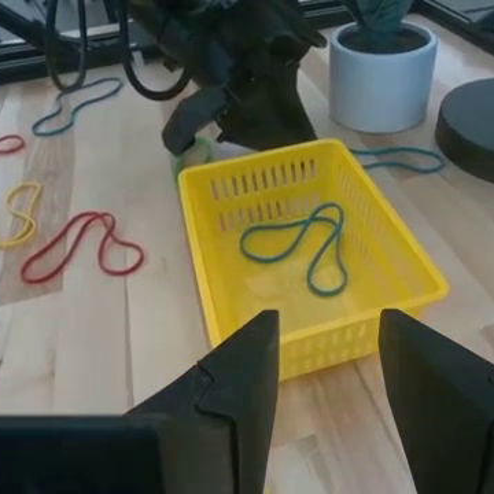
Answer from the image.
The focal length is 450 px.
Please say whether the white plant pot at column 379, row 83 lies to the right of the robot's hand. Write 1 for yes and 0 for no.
1
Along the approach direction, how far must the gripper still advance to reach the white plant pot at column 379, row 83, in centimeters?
32.2 cm
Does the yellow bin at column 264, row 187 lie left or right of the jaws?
Left
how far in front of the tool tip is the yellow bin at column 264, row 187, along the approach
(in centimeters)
21.2 cm
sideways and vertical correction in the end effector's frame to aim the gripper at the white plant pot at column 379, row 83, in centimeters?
Right: 6.8 cm and up: 5.6 cm
